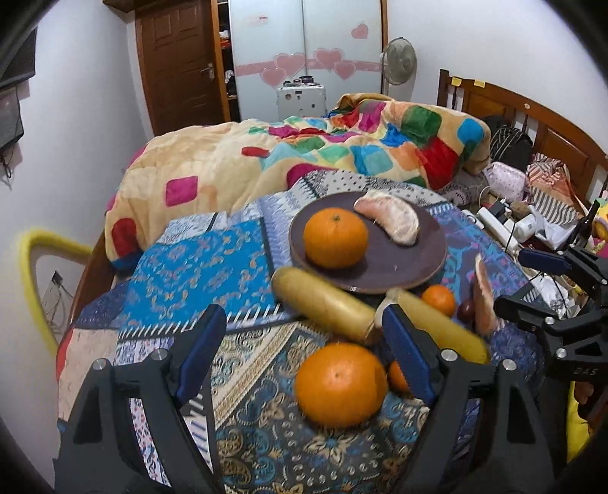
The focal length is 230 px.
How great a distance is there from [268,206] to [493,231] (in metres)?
0.663

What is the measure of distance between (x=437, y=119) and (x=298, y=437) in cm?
81.6

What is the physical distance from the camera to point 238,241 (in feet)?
1.005

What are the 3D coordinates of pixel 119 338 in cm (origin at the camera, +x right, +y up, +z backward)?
(-22.1, -11.1, -19.7)

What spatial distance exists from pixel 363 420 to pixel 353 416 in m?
0.012

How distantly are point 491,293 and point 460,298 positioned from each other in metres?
0.047

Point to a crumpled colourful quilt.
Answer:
(304, 152)

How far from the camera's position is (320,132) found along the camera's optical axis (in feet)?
2.919

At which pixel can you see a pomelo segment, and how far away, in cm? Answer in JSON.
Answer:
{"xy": [389, 217], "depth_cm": 29.2}

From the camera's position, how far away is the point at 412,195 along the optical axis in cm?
35.4

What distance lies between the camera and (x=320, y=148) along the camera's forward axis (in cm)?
64.4

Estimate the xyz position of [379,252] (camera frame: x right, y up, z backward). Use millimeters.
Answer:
(88, -9, -266)

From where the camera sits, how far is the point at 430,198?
13.91 inches

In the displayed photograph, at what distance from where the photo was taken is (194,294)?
24.5 cm

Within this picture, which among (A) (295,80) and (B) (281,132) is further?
(A) (295,80)

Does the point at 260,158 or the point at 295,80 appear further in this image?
the point at 295,80

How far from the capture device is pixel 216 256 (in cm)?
28.8

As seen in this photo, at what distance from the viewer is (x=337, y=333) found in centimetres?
18.7

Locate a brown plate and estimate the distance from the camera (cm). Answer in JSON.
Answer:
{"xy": [402, 266], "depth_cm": 24.5}

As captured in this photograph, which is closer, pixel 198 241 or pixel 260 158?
pixel 198 241

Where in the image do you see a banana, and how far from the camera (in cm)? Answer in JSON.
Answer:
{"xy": [325, 304], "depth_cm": 19.0}

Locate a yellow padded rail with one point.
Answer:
(26,258)
